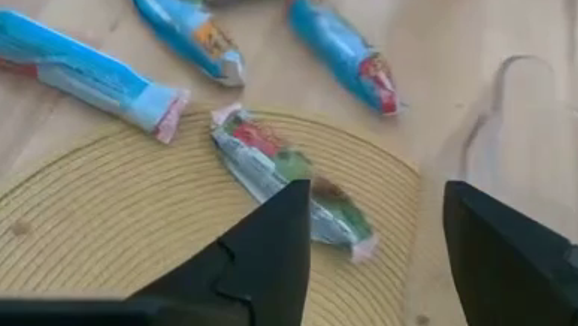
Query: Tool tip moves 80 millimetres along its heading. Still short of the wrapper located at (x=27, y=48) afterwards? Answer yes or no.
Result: yes
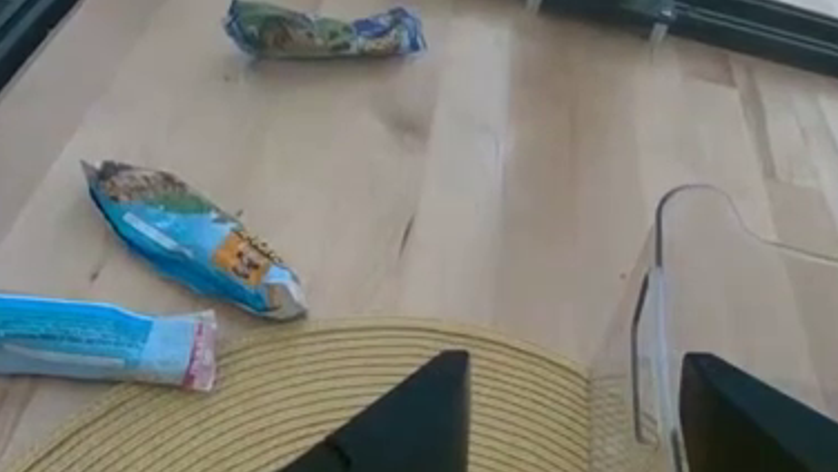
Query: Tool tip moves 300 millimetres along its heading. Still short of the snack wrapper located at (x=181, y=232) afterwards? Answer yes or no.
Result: no
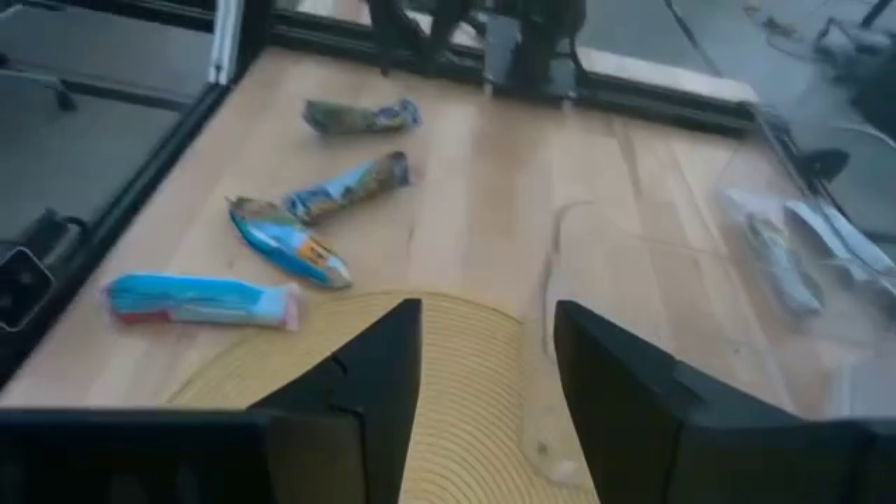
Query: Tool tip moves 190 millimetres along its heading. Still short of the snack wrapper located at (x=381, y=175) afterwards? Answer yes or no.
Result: yes
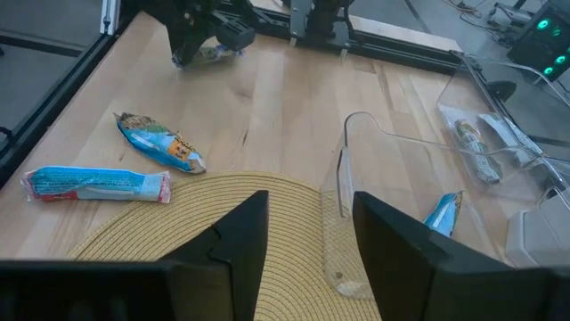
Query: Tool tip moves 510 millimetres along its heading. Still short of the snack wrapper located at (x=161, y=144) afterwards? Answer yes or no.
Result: no
